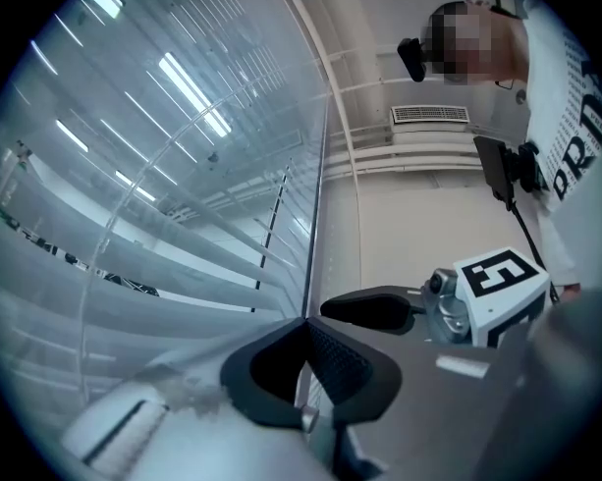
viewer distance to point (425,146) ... 48 in.
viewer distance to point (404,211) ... 61 in.
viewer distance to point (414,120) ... 43 in.
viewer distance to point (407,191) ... 64 in.
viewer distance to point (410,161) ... 53 in.
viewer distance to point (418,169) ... 55 in.
